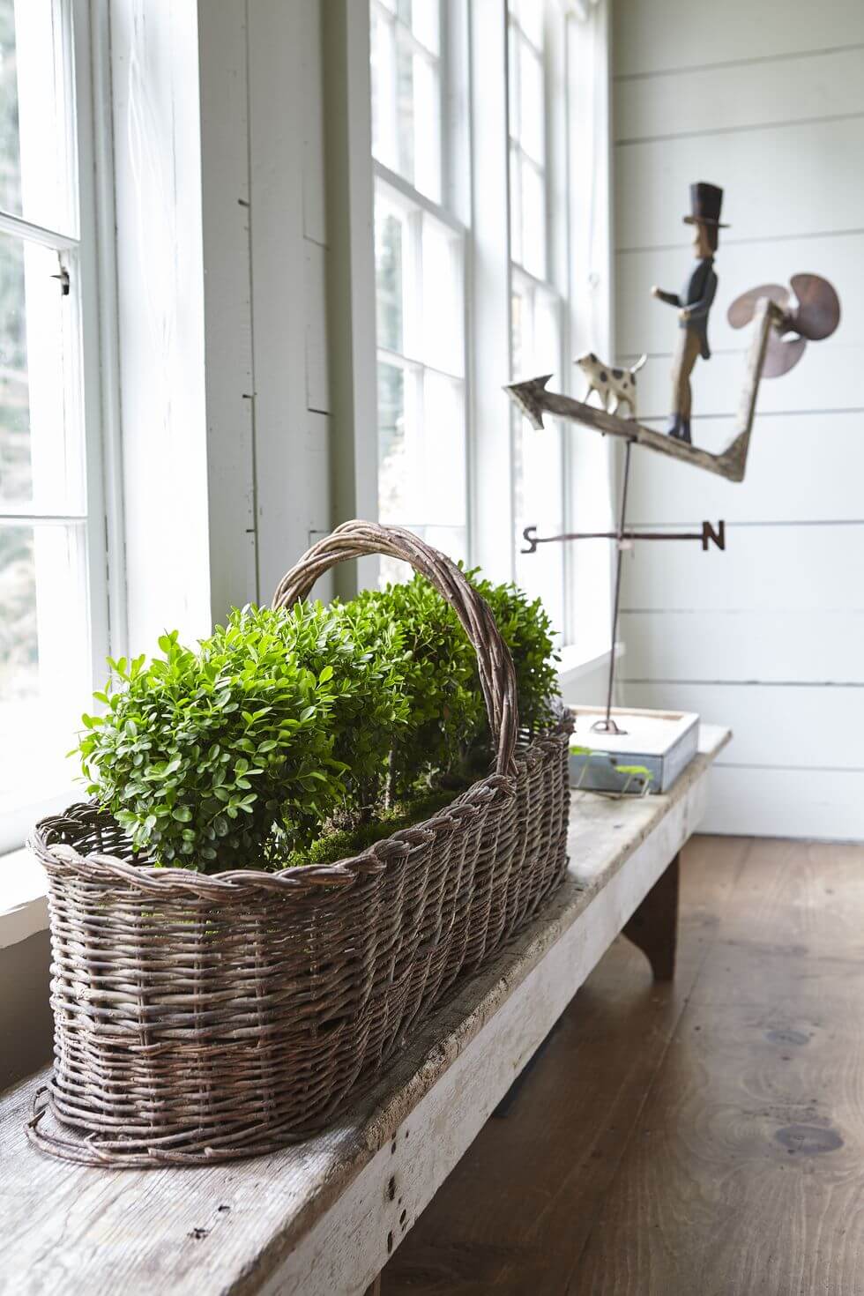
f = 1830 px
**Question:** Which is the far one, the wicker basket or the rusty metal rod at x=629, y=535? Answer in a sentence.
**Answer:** Depth comparison of the wicker basket and the rusty metal rod at x=629, y=535: the farther is the rusty metal rod.

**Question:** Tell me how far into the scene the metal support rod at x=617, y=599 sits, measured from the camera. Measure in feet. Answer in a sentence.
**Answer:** Looking through the camera, the metal support rod at x=617, y=599 is about 8.2 ft away.

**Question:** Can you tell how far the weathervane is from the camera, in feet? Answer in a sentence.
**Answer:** The range from the camera to the weathervane is 9.0 ft.

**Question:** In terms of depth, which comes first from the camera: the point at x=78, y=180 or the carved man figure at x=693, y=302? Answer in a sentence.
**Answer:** Of the point at x=78, y=180 and the carved man figure at x=693, y=302, the camera is closer to the point at x=78, y=180.

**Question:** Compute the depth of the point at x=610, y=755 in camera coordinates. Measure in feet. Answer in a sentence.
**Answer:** From the lens, the point at x=610, y=755 is about 7.9 ft away.

